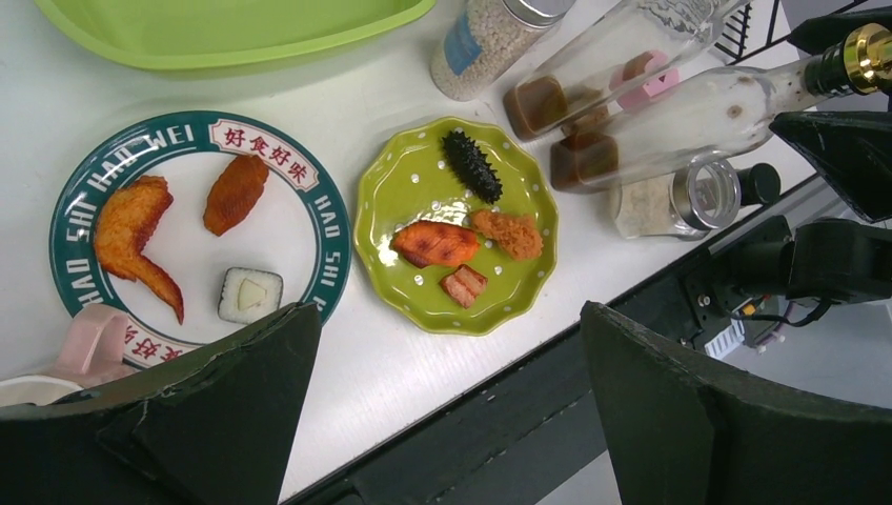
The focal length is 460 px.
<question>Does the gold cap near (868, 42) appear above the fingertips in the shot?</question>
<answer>yes</answer>
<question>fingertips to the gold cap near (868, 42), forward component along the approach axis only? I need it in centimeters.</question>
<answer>15.4 cm</answer>
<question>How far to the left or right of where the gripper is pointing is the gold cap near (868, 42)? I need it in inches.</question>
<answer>right by 8.5 in</answer>
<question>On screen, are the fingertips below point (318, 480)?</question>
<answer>no</answer>
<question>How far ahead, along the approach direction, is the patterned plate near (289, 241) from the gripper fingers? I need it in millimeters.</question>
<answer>164 mm</answer>
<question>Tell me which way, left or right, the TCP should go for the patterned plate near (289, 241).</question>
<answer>left</answer>
